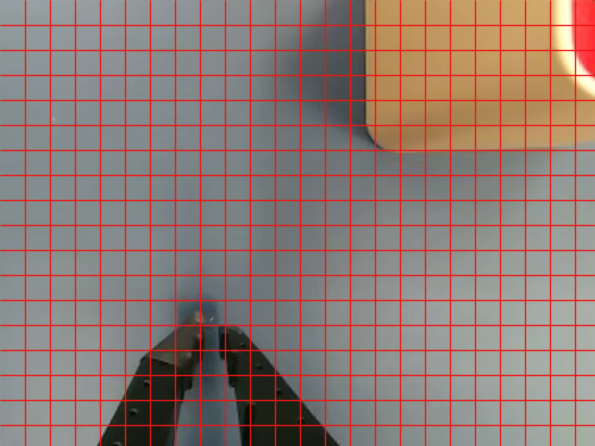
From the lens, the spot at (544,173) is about 17.9 cm away.
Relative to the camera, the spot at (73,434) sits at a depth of 14.0 cm.
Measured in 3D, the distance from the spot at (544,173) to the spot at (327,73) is 8.3 cm.
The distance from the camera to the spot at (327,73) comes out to 16.2 cm.
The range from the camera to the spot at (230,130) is 15.3 cm.
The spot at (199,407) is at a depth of 14.9 cm.
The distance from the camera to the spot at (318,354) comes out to 16.0 cm.
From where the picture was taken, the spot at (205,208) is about 15.1 cm away.
